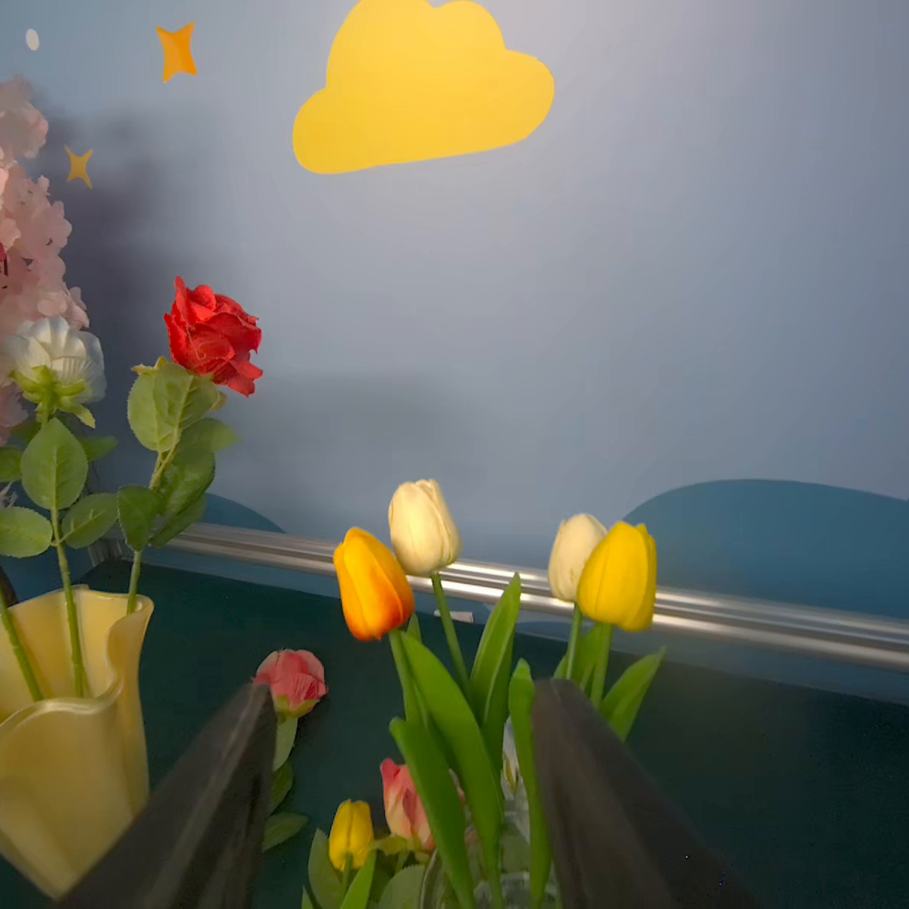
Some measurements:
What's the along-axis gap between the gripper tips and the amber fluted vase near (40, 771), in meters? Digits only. 0.116
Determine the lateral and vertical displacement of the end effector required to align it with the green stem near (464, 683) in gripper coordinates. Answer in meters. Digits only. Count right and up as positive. [0.036, -0.134]
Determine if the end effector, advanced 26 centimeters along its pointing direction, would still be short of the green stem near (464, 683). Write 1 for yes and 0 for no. 0
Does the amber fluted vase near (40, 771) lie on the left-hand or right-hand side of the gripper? left
